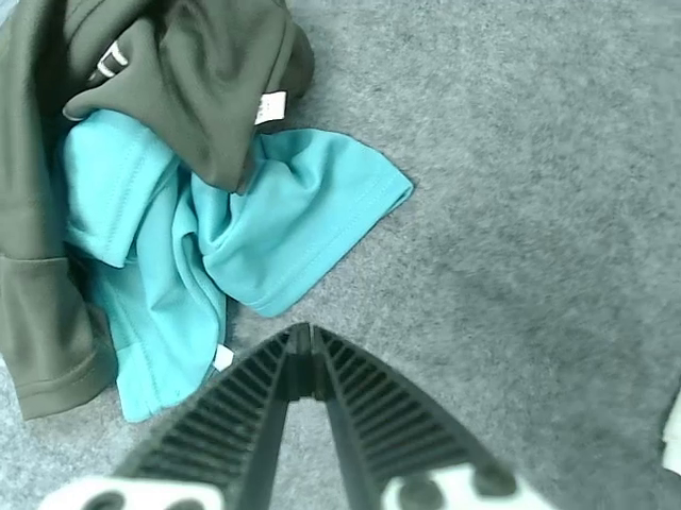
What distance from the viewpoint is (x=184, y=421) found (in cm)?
9.2

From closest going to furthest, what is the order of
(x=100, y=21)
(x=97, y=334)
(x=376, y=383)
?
(x=376, y=383), (x=100, y=21), (x=97, y=334)

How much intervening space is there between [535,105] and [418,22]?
8.3 cm

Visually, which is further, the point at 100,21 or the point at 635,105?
the point at 635,105

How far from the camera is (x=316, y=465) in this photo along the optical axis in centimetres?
25.4

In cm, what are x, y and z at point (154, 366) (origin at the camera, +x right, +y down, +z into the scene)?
(-9.8, 5.8, 25.5)

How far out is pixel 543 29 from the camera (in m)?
0.278

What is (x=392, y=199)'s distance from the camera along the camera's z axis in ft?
0.856

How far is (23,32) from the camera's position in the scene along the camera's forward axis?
0.649ft

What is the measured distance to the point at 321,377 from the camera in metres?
0.120

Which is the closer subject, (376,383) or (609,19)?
(376,383)

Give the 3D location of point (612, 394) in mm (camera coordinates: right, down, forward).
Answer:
(145, 73, 255)

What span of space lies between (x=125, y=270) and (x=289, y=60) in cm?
14.0

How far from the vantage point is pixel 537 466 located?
0.827ft

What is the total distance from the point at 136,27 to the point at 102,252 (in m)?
0.105

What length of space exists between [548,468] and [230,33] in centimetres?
26.6

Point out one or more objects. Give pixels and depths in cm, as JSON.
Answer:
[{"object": "dark shirt", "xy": [161, 74], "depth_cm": 20.5}, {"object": "crumpled teal shirt", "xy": [256, 239], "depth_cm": 23.9}]

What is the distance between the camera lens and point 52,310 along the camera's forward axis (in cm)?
22.5
